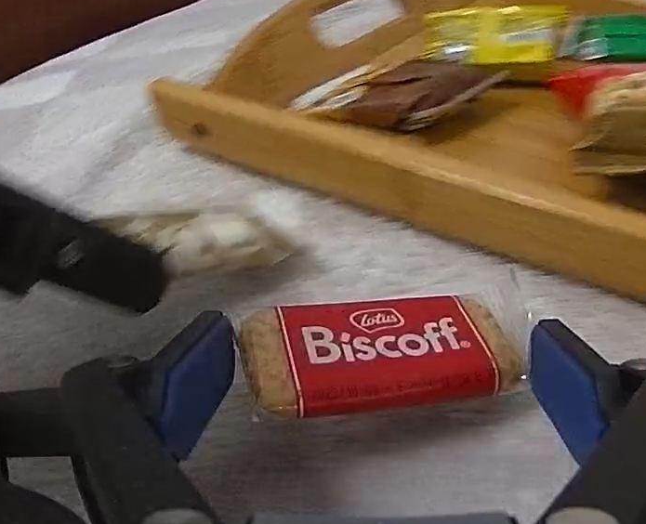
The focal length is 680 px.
[INFO] the surface at [344, 392] depth estimate (cm): 13.5
[INFO] the surface at [279, 214] depth estimate (cm): 24.6
[INFO] the surface at [475, 61] depth estimate (cm): 29.0
[INFO] the surface at [293, 205] depth estimate (cm): 24.9
[INFO] the surface at [254, 371] depth estimate (cm): 13.8
[INFO] the surface at [505, 165] depth estimate (cm): 24.6
